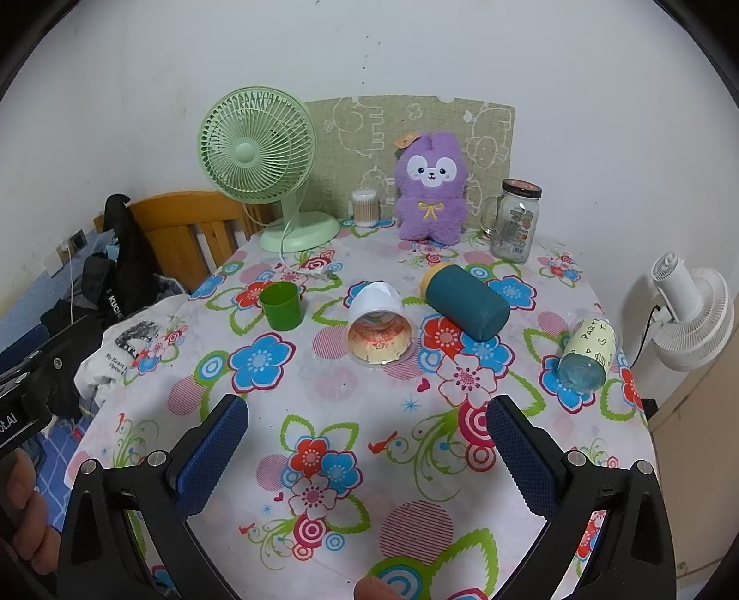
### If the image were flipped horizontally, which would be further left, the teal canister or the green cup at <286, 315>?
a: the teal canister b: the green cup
a

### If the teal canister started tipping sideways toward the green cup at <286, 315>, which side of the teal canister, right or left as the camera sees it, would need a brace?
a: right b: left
b

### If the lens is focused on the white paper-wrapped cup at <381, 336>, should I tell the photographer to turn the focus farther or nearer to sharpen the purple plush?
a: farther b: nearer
a

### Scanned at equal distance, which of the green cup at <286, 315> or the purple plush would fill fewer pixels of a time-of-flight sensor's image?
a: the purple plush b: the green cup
b

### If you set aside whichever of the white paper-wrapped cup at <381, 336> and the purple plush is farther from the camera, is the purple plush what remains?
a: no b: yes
a

